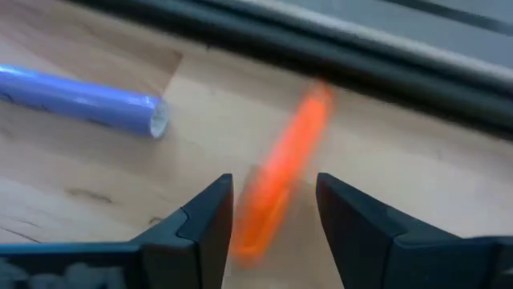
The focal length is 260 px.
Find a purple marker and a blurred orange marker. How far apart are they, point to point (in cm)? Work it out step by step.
Purple marker: at (80, 100), depth ≈ 11.4 cm
Blurred orange marker: at (280, 173), depth ≈ 12.1 cm
Gap across the image ≈ 9.5 cm
Depth gap = 12.1 − 11.4 = 0.7 cm
Total distance = √(gap across the image² + depth gap²) = √(9.5² + 0.7²) = 9.5 cm
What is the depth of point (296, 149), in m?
0.125
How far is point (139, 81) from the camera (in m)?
0.138
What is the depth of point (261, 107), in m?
0.135
